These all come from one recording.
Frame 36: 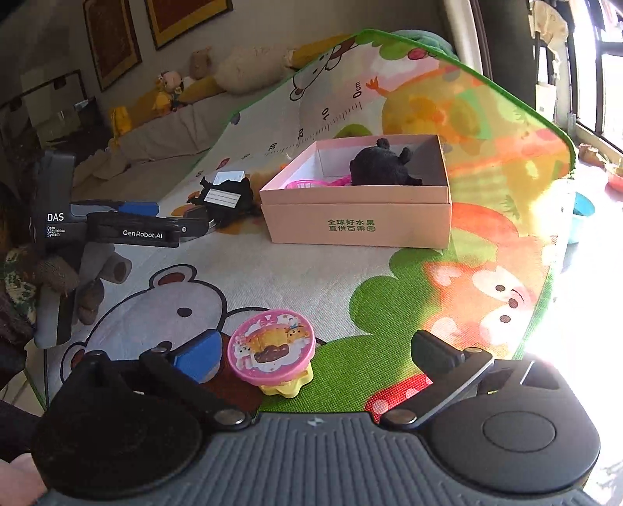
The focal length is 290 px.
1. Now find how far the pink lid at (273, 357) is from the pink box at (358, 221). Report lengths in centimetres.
~17.0 cm
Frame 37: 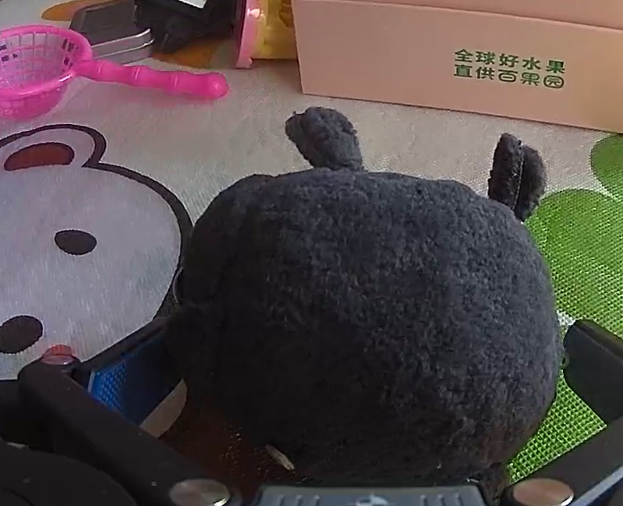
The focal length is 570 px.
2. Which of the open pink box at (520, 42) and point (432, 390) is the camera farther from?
The open pink box at (520, 42)
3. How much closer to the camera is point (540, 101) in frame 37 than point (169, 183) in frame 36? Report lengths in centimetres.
83.2 cm
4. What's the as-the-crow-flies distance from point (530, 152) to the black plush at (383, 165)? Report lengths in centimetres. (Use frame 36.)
~24.0 cm
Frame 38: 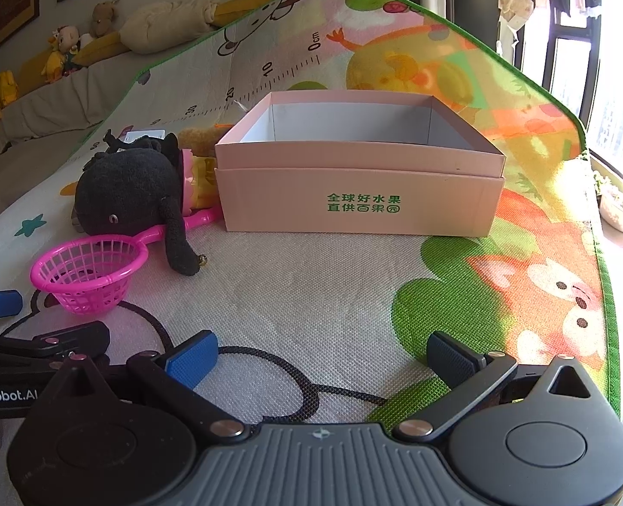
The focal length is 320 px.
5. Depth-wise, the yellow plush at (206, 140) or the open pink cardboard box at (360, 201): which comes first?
The open pink cardboard box
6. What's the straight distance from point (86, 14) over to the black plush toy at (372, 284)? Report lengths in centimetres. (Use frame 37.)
~36.4 cm
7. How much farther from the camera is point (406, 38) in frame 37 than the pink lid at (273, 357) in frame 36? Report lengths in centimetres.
7.5 cm
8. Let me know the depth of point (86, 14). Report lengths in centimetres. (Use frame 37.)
~36.9 cm
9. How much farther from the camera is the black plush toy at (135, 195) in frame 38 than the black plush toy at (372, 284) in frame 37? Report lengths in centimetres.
9.4 cm
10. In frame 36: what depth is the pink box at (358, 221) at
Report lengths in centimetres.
~28.8 cm
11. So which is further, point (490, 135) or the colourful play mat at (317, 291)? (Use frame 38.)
Point (490, 135)
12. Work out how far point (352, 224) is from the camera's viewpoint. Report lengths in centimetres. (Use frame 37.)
~10.2 cm
